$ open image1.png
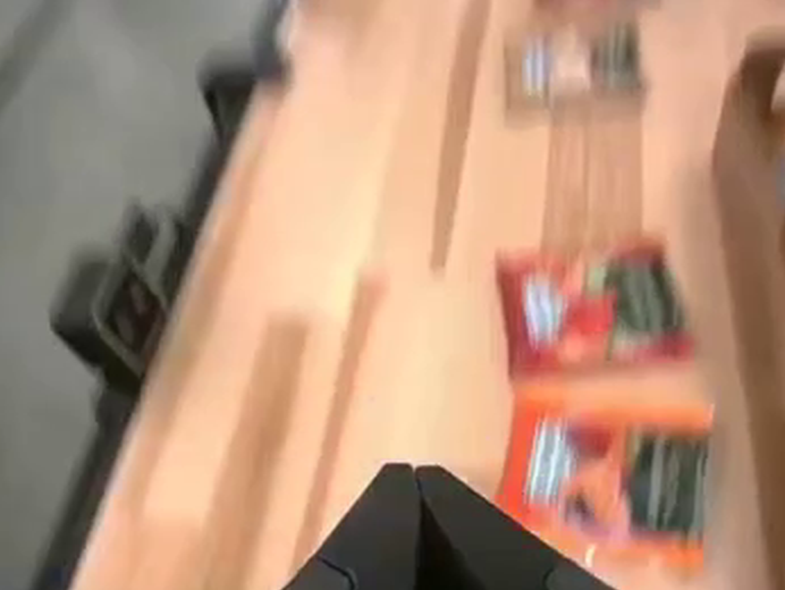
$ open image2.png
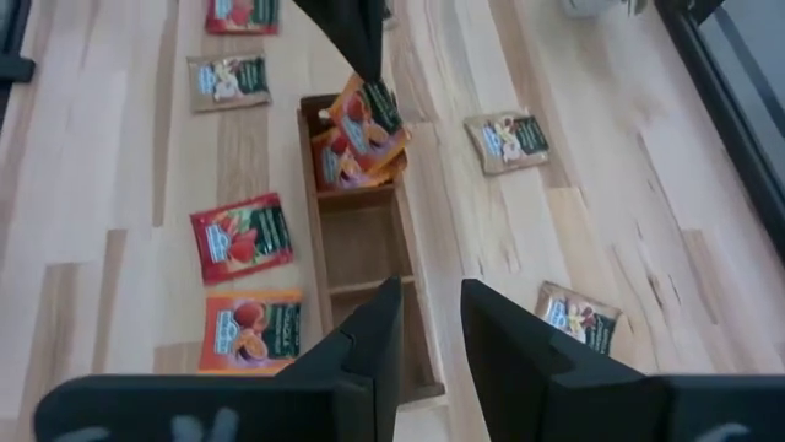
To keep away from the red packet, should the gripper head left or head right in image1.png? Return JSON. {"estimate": "left"}
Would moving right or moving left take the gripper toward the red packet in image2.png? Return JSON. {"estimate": "left"}
